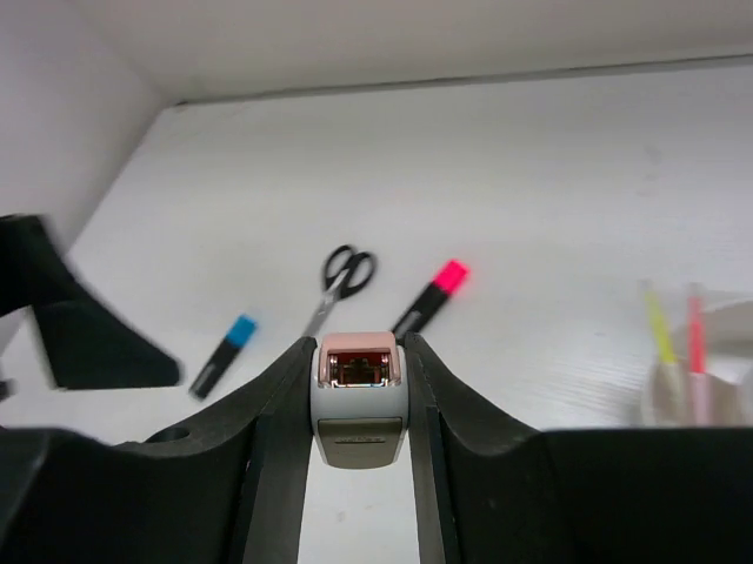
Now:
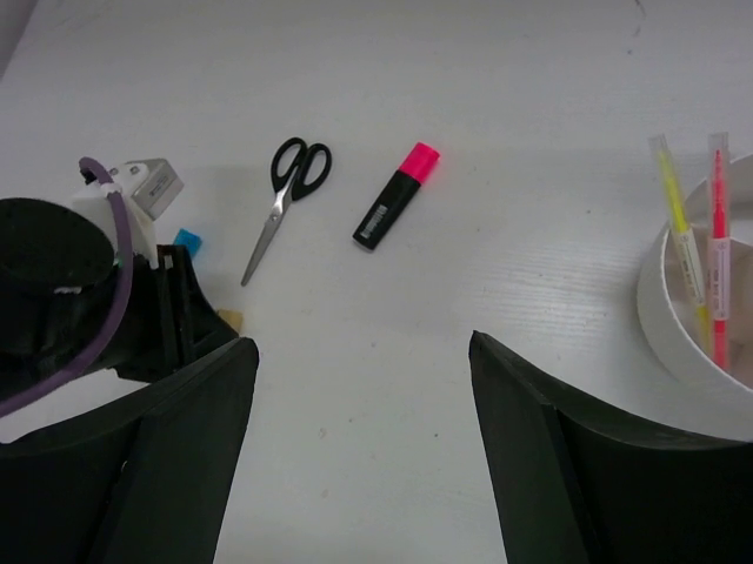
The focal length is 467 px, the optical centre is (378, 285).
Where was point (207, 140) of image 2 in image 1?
[273, 240]
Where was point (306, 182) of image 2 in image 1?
[350, 285]
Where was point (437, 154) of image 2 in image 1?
[466, 270]
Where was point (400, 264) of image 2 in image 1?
hidden
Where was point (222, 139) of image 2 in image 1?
[286, 240]
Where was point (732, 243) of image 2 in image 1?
[709, 378]
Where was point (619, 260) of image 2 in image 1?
[626, 381]
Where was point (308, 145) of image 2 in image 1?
[356, 252]
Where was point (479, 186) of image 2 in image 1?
[502, 301]
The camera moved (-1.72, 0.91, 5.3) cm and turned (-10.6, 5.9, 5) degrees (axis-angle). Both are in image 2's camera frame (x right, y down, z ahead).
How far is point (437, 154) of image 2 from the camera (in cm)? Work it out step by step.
Same point in image 1: (466, 270)
Lens distortion: small
Without the rotation = (466, 270) rotated by (10.6, -5.9, -5) degrees = (413, 177)
Parallax in x = 413 − 437 = -24 px
Pixels from centre = 413 − 378 = 35 px
Depth = (focal length × move right − pixels from centre × move ahead) ÷ parallax = (467 × (-1.72) − 35 × 5.3) ÷ (-24) = (-803.24 − 185.5) ÷ (-24) = -988.74 ÷ (-24) = 41.2 cm
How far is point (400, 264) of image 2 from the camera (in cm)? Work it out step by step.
Same point in image 1: hidden, so can't triangulate
Depth by eye ≈ 40.3 cm
